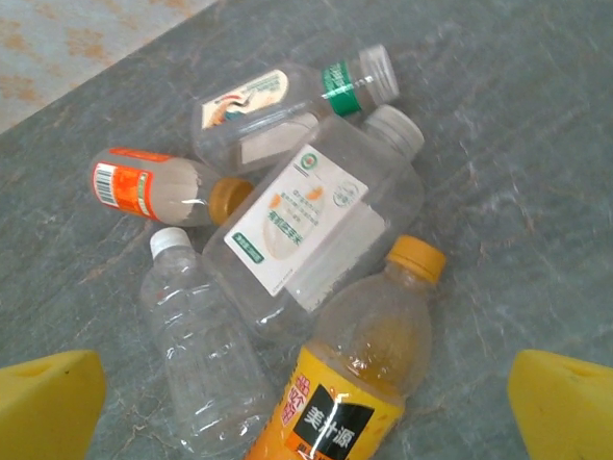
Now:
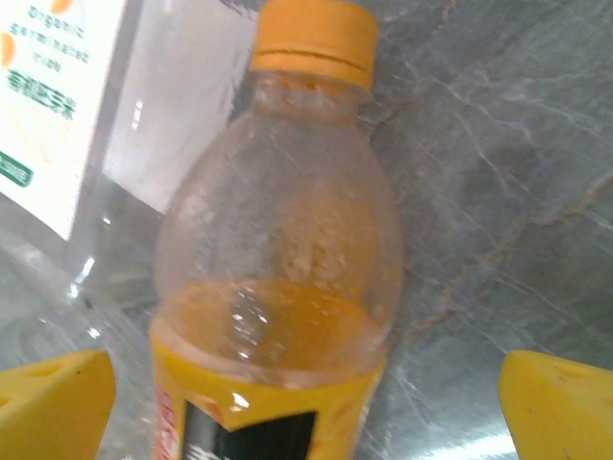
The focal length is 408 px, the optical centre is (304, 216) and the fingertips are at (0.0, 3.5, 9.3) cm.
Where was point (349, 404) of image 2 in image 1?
[387, 415]
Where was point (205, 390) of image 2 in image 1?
[332, 381]
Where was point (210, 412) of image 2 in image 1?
[330, 392]
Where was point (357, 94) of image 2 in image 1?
[429, 284]
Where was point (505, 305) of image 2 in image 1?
[470, 413]
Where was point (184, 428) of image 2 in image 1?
[312, 397]
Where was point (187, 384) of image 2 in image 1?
[324, 376]
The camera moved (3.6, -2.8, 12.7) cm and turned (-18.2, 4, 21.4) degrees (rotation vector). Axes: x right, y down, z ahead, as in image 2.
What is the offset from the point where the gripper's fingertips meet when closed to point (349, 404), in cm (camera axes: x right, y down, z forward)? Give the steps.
Match in image 1: (387, 415)
Lens distortion: small
Corrected for the turn = (387, 415) rotated by (18.2, -4, -21.4) degrees = (390, 239)
Shift in y = 239 - 404 = -165 px
Pixels from centre = 239 - 216 = 23 px
Depth = (focal length * move down - pixels from centre * move ahead) / shift = (408 * (-2.8) - 23 * 12.7) / (-165) = (-1142.4 - 292.1) / (-165) = -1434.5 / (-165) = 8.7 cm
Right of the camera = (x - centre x) * depth / focal length = (349 - 304) * 8.7 / 408 = 1.0 cm
Down from the camera = (y - centre y) * depth / focal length = (404 - 216) * 8.7 / 408 = 4.0 cm
From the fingertips = (right, down, depth) - fingertips = (1.0, 4.0, 8.7) - (0.0, 3.5, 9.3) = (1.0, 0.5, -0.6) cm
Would the fingertips close on that exact spot? yes
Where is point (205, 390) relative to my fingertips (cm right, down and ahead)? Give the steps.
Match in image 1: (332, 381)
Lens distortion: small
Corrected for the turn = (332, 381) rotated by (18.2, -4, -21.4) degrees = (334, 231)
Shift in y = 231 - 390 = -159 px
Pixels from centre = 231 - 216 = 15 px
Depth = (focal length * move down - pixels from centre * move ahead) / shift = (408 * (-2.8) - 15 * 12.7) / (-159) = (-1142.4 - 190.5) / (-159) = -1332.9 / (-159) = 8.4 cm
Right of the camera = (x - centre x) * depth / focal length = (205 - 304) * 8.4 / 408 = -2.0 cm
Down from the camera = (y - centre y) * depth / focal length = (390 - 216) * 8.4 / 408 = 3.6 cm
From the fingertips = (right, down, depth) - fingertips = (-2.0, 3.6, 8.4) - (0.0, 3.5, 9.3) = (-2.0, 0.1, -0.9) cm
Would the fingertips close on that exact spot? maybe
